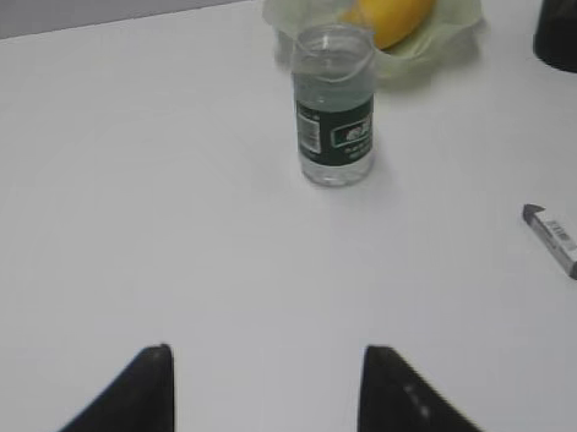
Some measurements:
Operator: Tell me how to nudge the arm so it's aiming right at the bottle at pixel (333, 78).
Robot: 5.1 cm to the right, 2.4 cm up
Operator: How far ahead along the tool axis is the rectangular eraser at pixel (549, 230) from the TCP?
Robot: 28.3 cm
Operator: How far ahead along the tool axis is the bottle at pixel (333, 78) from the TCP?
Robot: 31.5 cm
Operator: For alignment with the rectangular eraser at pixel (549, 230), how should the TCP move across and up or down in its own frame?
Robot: 19.6 cm to the right, 7.3 cm down
